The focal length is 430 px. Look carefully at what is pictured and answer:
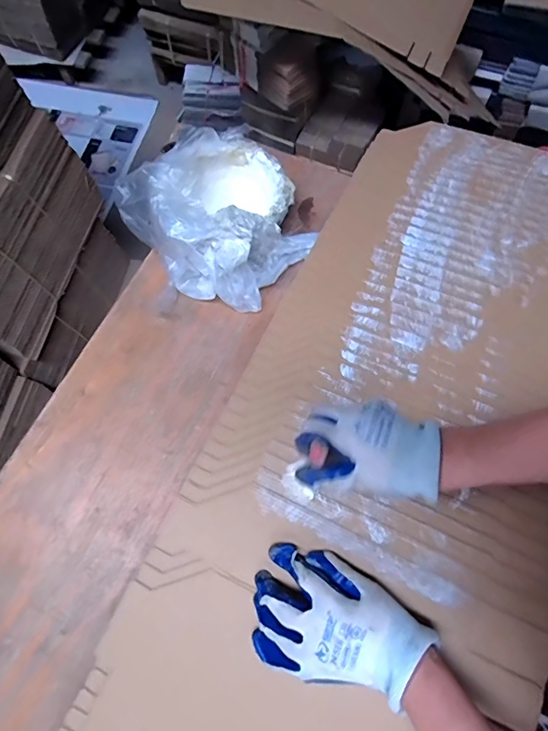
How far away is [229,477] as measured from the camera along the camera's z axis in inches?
19.74

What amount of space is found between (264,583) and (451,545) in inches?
8.07

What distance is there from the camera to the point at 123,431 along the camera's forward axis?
1.970ft

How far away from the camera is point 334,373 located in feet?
1.80

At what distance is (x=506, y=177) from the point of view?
0.71m

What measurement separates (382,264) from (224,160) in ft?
1.02

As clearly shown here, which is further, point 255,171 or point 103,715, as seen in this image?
point 255,171

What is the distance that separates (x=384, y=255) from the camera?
63.4cm

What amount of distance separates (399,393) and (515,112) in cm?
151.6

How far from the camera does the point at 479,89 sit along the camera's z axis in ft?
4.80

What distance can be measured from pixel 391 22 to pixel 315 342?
3.369 feet

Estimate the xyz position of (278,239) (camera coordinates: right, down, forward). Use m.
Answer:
(0.007, -0.190, 0.644)

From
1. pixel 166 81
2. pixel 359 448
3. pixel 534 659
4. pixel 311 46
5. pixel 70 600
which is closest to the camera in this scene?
pixel 359 448

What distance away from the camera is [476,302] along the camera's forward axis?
0.59m

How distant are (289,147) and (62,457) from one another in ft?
3.54

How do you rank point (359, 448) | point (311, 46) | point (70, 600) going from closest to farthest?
point (359, 448) < point (70, 600) < point (311, 46)

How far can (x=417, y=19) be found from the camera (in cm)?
108.0

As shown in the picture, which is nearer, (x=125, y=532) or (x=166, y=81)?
(x=125, y=532)

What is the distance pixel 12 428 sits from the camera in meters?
1.03

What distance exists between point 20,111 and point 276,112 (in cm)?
61.6

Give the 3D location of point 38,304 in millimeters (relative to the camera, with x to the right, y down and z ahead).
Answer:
(-569, -147, 1034)

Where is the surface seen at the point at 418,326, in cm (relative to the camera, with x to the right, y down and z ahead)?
(19.6, -5.2, 57.9)

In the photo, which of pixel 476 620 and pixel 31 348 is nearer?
pixel 476 620
